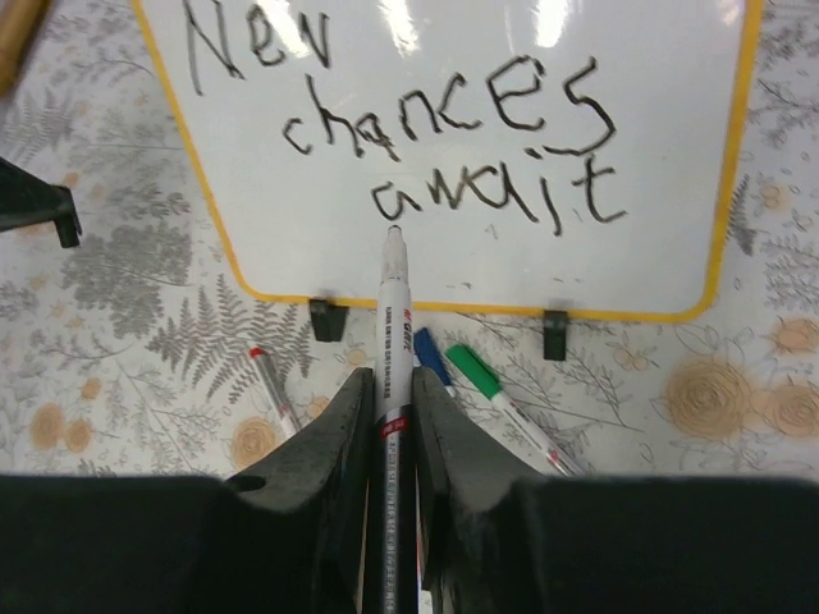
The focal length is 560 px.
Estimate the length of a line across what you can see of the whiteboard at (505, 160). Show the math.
Physical size ≈ 29.7 cm
Edges: (193, 160), (736, 160)
Size in the image = 736 − 193 = 543 px
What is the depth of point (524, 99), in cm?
25.9
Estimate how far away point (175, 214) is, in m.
0.480
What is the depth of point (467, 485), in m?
0.073
